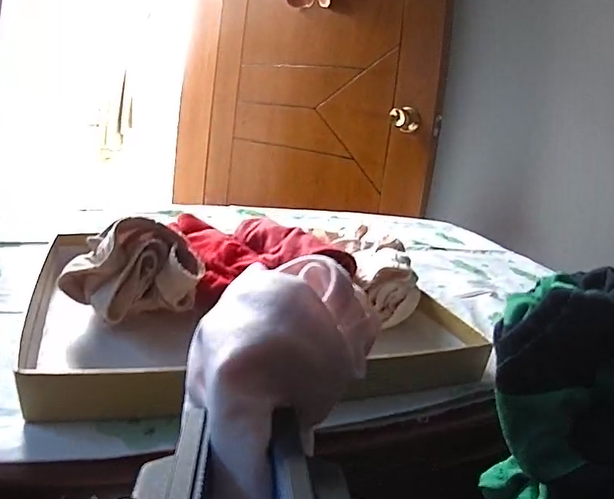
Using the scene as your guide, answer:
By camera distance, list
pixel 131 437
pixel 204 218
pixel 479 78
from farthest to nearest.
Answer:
pixel 479 78 > pixel 204 218 > pixel 131 437

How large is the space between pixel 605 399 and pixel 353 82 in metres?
1.089

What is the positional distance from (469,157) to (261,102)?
0.617 meters

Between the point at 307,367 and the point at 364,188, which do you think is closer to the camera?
the point at 307,367

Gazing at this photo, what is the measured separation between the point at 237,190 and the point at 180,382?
49.69 inches

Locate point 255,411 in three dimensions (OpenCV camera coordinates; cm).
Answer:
(-1.1, 3.7, 10.2)

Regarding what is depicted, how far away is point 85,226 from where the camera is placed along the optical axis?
527 millimetres

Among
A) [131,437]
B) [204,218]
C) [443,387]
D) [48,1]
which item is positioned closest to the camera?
[131,437]

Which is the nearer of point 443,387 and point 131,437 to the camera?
point 131,437

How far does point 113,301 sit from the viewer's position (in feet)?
0.907

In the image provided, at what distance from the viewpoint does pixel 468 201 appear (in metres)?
1.033

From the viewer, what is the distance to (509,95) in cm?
92.5

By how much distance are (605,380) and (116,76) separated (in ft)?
8.006

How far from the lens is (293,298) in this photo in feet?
0.377

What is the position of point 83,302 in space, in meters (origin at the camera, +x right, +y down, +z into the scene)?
(-0.144, 0.032, 0.280)

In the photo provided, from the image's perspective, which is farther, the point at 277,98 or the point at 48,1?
the point at 48,1

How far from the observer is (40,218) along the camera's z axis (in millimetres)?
539

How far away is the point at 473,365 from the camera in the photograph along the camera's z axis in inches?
12.44

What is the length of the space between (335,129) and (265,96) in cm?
25.5

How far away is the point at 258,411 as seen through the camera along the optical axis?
103 mm

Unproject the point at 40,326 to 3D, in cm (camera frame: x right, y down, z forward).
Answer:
(-17.3, 4.8, 26.9)

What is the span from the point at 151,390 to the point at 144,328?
0.108 meters

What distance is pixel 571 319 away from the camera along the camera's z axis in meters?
0.165
